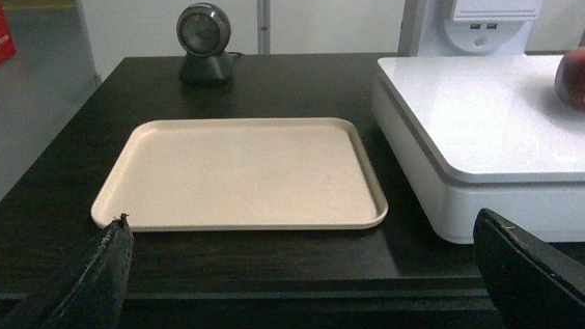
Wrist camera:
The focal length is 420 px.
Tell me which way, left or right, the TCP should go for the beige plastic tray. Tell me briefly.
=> The beige plastic tray? left.
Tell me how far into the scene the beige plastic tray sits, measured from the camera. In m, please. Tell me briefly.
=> Somewhere near 0.498 m.
